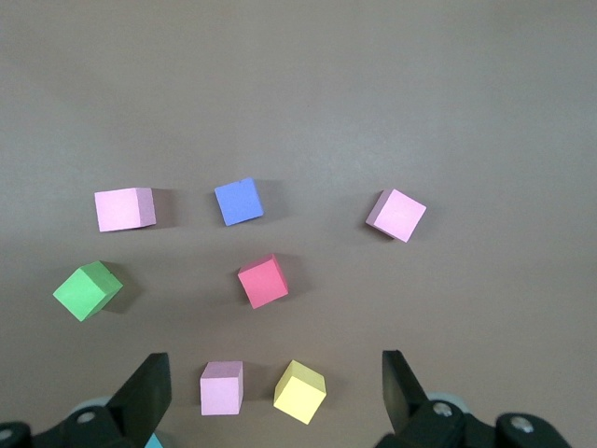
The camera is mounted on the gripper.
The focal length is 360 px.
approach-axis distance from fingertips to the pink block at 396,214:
38.8 centimeters
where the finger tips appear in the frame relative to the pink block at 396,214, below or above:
below
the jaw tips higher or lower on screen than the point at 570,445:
higher
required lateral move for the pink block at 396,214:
right
